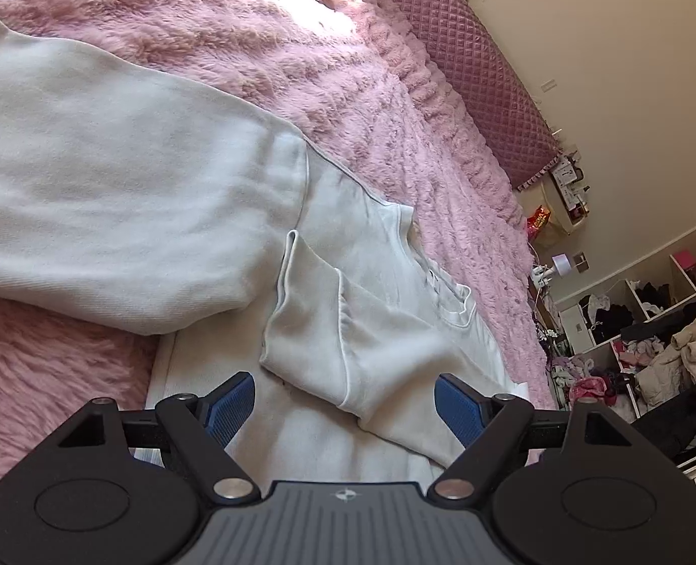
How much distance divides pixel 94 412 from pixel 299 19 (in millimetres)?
756

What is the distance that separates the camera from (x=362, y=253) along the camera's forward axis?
0.304m

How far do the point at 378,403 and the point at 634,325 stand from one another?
261.5 cm

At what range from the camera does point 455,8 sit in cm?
140.1

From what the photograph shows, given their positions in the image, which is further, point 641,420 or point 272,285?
point 641,420

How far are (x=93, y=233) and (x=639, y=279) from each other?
3.158 m

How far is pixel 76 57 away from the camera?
0.489 feet

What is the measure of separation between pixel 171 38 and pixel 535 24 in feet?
6.990

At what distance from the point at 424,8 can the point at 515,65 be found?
0.642 meters

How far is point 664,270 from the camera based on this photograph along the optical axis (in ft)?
7.066

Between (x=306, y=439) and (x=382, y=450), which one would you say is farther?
(x=382, y=450)

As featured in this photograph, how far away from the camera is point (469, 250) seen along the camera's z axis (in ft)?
2.334

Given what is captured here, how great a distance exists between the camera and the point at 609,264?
7.489 feet

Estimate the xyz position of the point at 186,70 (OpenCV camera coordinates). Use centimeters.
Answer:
(-12.1, -16.0, 23.2)

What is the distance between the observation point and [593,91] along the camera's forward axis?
164.9 cm

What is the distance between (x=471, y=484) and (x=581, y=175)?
235.9 cm

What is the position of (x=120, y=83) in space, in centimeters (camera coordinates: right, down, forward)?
(-13.8, -12.2, 17.5)

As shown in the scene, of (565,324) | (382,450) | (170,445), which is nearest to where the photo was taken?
(170,445)

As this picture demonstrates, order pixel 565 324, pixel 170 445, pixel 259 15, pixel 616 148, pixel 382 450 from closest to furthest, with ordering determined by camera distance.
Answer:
pixel 170 445
pixel 382 450
pixel 259 15
pixel 616 148
pixel 565 324

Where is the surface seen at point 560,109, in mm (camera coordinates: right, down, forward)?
(1236, -1012, 1768)

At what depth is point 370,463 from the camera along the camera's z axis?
0.202m

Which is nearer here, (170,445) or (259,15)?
(170,445)

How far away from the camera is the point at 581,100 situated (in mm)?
1700
